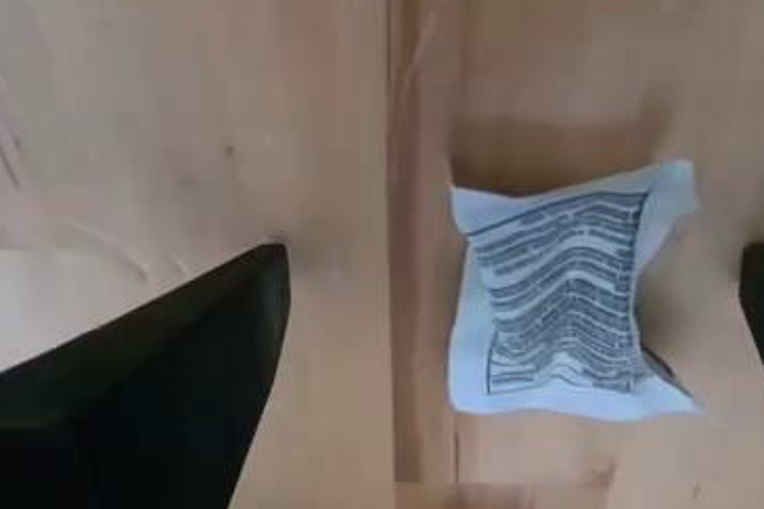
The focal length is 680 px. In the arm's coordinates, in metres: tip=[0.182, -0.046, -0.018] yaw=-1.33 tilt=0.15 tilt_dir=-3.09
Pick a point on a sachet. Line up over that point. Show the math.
Sachet: pixel (562, 292)
Spot straight below the gripper: (526, 279)
Error right in the picture ≈ 0.006 m
Error up in the picture ≈ 0.002 m
Picture right, in the arm's axes = (cos(yaw), sin(yaw)) = (cos(-1.33), sin(-1.33)) = (0.238, -0.971)
Picture up, in the arm's axes = (-sin(yaw), cos(yaw)) = (0.971, 0.238)
Move = error right × picture right + error up × picture up = 0.006 × (0.238, -0.971) + 0.002 × (0.971, 0.238) = (0.003, -0.005) m
Target = tip + move = (0.182, -0.046) + (0.003, -0.005) = (0.185, -0.051) m
Length of the move = √(0.003² + (-0.005)²) = 0.006 m
Lined up before the move (within 0.02 m)? 0.006 < 0.02, so yes
